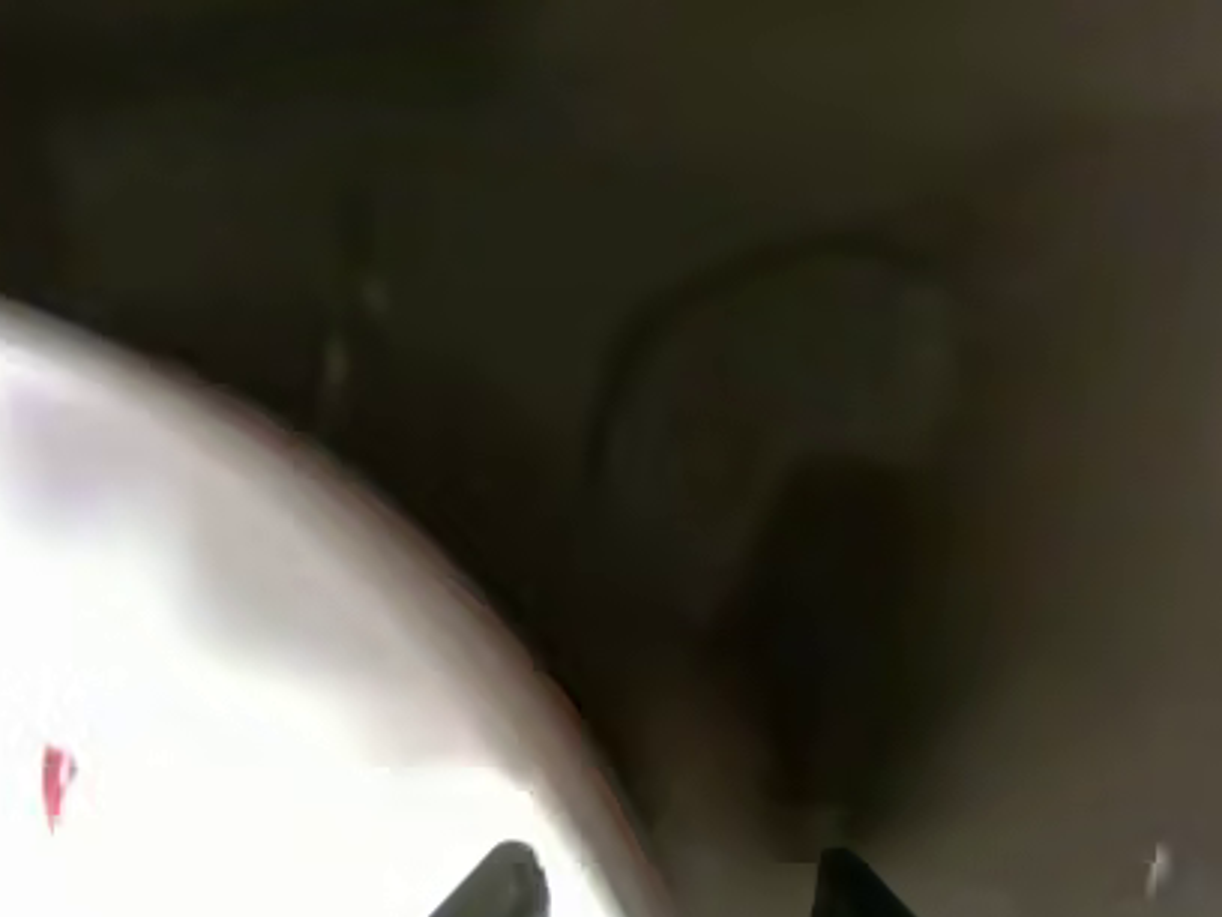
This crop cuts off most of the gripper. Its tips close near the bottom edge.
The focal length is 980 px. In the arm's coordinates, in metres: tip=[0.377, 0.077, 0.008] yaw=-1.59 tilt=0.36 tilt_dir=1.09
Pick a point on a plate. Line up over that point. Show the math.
Plate: at (82, 690)
Spot straight below the gripper: (688, 852)
Error right in the picture ≈ -0.071 m
Error up in the picture ≈ 0.011 m
Picture right, in the arm's axes = (cos(yaw), sin(yaw)) = (cos(-1.59), sin(-1.59)) = (-0.019, -1.000)
Picture up, in the arm's axes = (-sin(yaw), cos(yaw)) = (1.000, -0.019)
Move = error right × picture right + error up × picture up = -0.071 × (-0.019, -1.000) + 0.011 × (1.000, -0.019) = (0.012, 0.071) m
Target = tip + move = (0.377, 0.077) + (0.012, 0.071) = (0.389, 0.148) m
Distance to move = √(0.012² + 0.071²) = 0.072 m
Lined up before the move (within 0.02 m)? 0.072 ≥ 0.02, so no
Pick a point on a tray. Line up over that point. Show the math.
Tray: at (49, 630)
Spot straight below the gripper: (688, 852)
Error right in the picture ≈ -0.074 m
Error up in the picture ≈ 0.019 m
Picture right, in the arm's axes = (cos(yaw), sin(yaw)) = (cos(-1.59), sin(-1.59)) = (-0.019, -1.000)
Picture up, in the arm's axes = (-sin(yaw), cos(yaw)) = (1.000, -0.019)
Move = error right × picture right + error up × picture up = -0.074 × (-0.019, -1.000) + 0.019 × (1.000, -0.019) = (0.020, 0.074) m
Target = tip + move = (0.377, 0.077) + (0.020, 0.074) = (0.397, 0.151) m
Distance to move = √(0.020² + 0.074²) = 0.077 m
Lined up before the move (within 0.02 m)? 0.077 ≥ 0.02, so no
